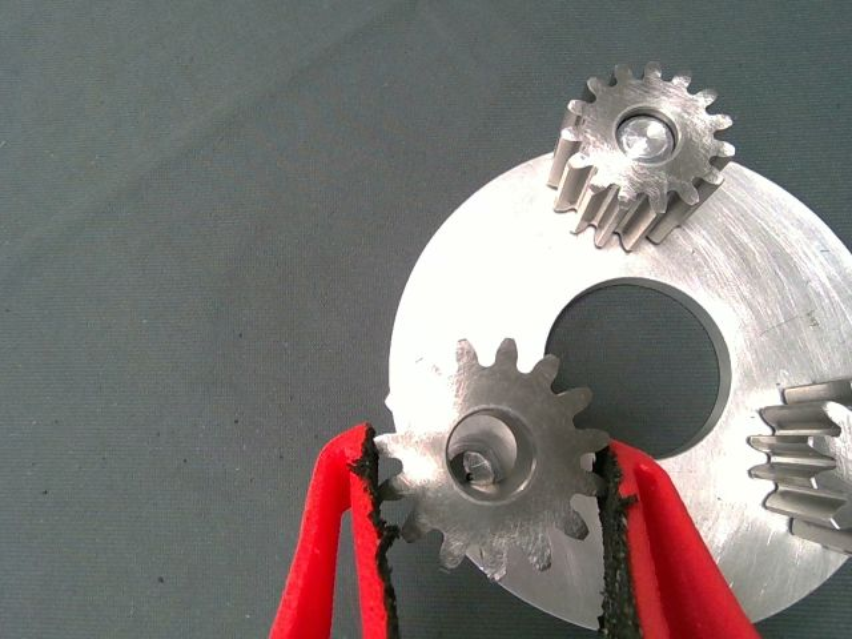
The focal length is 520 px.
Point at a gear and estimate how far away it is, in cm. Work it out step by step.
Pixel: (640, 159)
Edge pixels: (578, 211), (691, 93)
Apparent span = sqrt((691 - 578)^2 + (211 - 93)^2) = 163 px
Actual span ≈ 3.9 cm
Depth = focal length * actual span / apparent span = 520 * 3.9 / 163 = 12.4 cm
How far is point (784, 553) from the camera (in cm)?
13.1
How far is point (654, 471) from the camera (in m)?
0.082
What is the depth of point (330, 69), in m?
0.176
